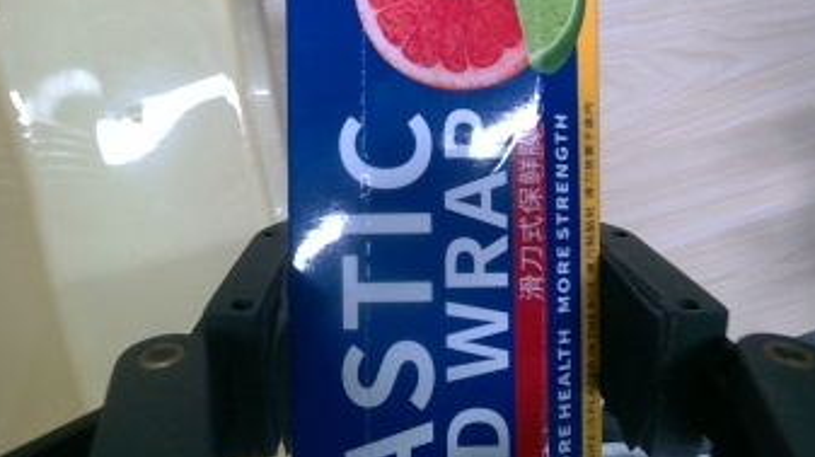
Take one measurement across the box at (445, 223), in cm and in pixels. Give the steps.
Real span ≈ 4.9 cm
Edge pixels: (290, 225), (597, 223)
Span in the image = √((597 − 290)² + (225 − 223)²) = 307 px
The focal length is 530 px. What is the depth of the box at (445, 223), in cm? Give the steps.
Distance from the camera = focal length × real span / span in the image = 530 × 4.9 / 307 = 8.5 cm
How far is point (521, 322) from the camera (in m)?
0.08
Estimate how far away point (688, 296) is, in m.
0.07
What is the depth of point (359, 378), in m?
0.08
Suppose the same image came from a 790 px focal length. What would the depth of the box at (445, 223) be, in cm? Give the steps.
Distance from the camera = focal length × real span / span in the image = 790 × 4.9 / 307 = 12.6 cm
